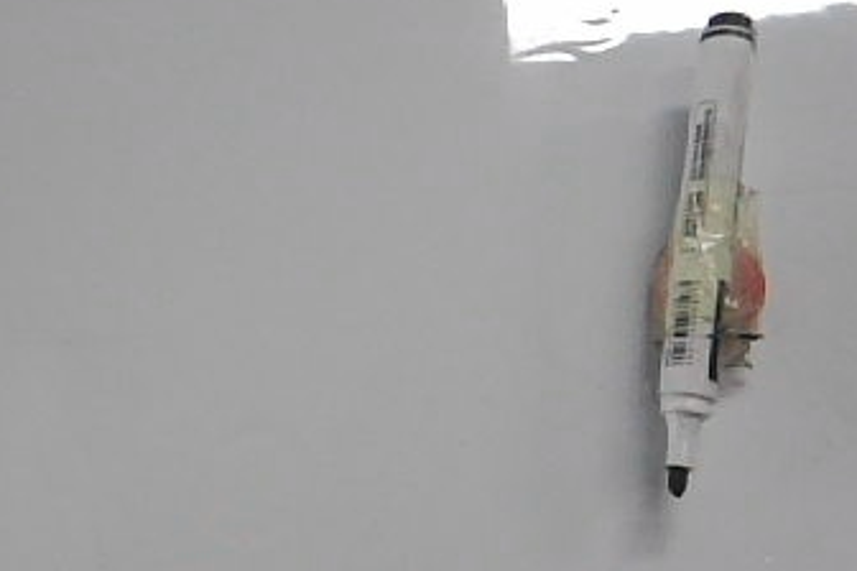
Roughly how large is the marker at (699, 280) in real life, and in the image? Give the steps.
Real span ~ 13.5 cm
Opposite edges: (678, 496), (725, 14)
Span in the image = sqrt((725 - 678)**2 + (496 - 14)**2) = 484 px
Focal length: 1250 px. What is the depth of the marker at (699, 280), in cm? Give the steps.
Depth = focal length * real span / span in the image = 1250 * 13.5 / 484 = 34.9 cm
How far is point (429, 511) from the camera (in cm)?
34.5
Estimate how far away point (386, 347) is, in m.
0.36
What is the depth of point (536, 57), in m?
0.38
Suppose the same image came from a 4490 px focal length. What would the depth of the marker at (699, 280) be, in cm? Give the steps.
Depth = focal length * real span / span in the image = 4490 * 13.5 / 484 = 125.2 cm
